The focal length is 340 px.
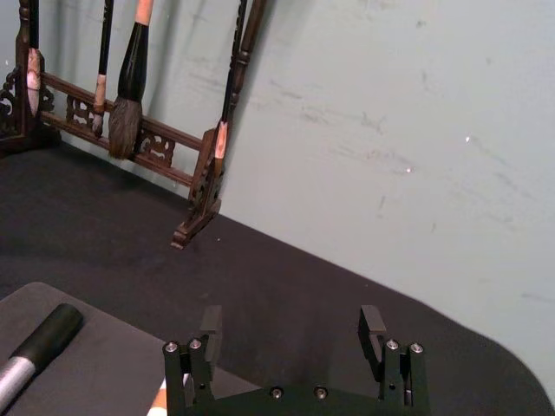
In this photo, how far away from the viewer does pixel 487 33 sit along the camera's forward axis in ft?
0.989

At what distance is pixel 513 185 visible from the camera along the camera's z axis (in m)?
0.340

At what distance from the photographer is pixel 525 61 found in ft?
0.988

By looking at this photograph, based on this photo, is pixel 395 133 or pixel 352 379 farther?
pixel 395 133

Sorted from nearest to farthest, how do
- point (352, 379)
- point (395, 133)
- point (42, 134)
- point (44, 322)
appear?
point (44, 322), point (352, 379), point (395, 133), point (42, 134)

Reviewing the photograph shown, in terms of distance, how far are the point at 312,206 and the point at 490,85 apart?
0.215 m

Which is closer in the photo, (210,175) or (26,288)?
(26,288)

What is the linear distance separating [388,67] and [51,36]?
41.8 cm

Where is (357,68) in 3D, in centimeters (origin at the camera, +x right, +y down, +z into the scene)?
(8.3, -14.1, 34.2)

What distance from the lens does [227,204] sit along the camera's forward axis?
1.456ft

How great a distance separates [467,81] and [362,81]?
9.7cm

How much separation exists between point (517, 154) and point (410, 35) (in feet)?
0.510

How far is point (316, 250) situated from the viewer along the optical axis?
1.414 ft

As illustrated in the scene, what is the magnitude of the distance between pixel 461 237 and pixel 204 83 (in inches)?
13.36

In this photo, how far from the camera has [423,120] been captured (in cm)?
34.2

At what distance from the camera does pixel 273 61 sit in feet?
1.189

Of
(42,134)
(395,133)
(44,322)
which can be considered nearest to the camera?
(44,322)

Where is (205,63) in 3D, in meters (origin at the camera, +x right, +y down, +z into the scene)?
(-0.080, -0.165, 0.387)

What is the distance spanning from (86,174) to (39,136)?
0.081m

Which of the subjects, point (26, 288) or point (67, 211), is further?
point (67, 211)

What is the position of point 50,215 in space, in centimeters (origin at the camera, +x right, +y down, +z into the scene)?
(-23.0, 0.7, 34.7)

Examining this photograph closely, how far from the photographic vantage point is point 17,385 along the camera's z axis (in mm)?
198

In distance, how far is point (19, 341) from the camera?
0.754 ft
